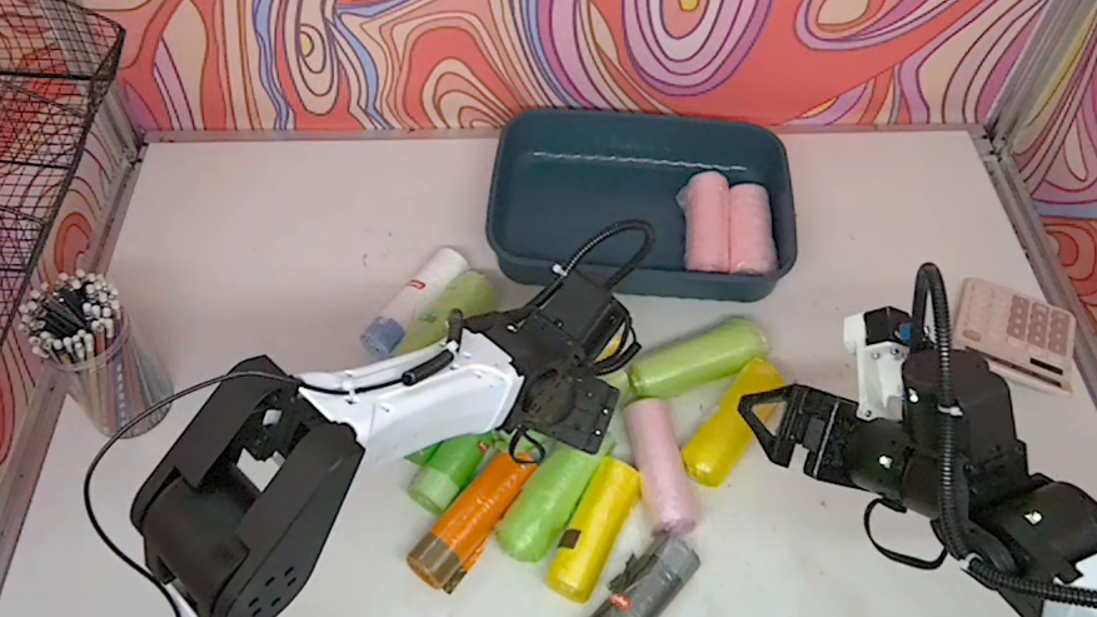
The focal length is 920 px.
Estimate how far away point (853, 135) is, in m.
1.249
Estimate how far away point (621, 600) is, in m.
0.812
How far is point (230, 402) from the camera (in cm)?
51.1
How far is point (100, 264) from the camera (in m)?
1.148
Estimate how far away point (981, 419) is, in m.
0.603
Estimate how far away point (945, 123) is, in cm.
126.3
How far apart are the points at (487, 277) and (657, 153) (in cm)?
30.1
